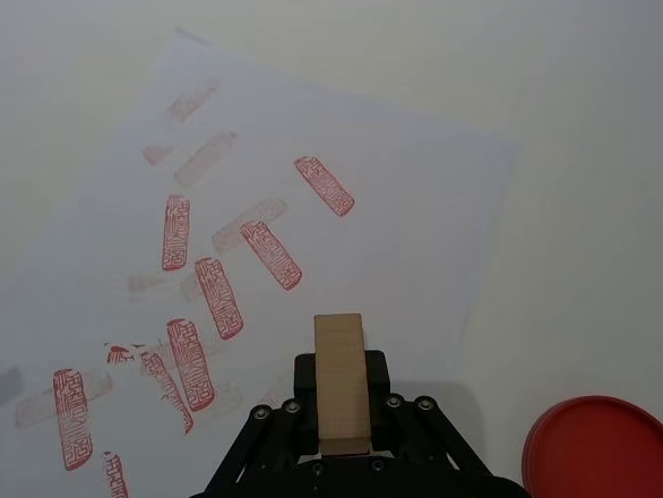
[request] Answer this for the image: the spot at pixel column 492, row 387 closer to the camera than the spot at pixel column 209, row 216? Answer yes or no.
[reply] Yes
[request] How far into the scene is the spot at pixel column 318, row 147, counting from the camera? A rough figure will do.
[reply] 231 mm
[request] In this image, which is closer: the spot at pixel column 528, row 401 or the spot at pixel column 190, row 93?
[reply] The spot at pixel column 528, row 401
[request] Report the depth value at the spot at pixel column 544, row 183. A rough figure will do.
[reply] 218 mm
